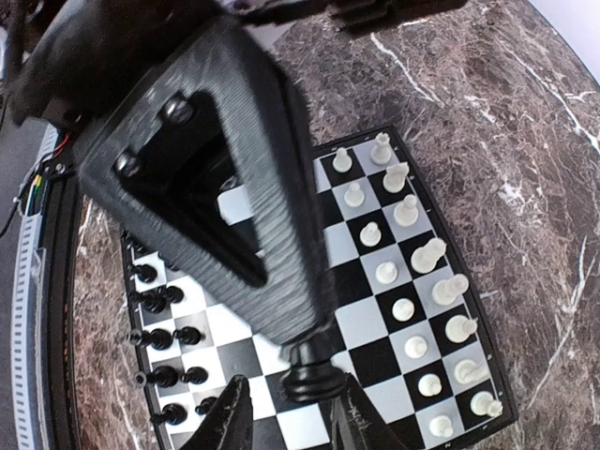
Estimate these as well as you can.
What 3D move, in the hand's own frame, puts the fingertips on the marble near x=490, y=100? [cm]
The gripper should go 21.9 centimetres right, 8.7 centimetres up and 26.1 centimetres forward.
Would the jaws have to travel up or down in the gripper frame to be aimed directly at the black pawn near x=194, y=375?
Move the gripper down.
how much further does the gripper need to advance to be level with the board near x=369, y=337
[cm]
It's 10.0 centimetres.
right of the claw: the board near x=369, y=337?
yes
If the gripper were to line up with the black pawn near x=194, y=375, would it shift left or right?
Left, judging by the image.
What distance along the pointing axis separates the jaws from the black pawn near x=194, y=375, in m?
0.089 metres forward.
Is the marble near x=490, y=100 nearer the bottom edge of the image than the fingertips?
No.
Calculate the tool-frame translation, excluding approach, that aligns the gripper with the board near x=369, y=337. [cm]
The in-plane displacement from the gripper axis to the board near x=369, y=337 amounts to 5.6 centimetres right and 8.0 centimetres down.
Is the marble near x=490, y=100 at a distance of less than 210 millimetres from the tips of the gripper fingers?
no
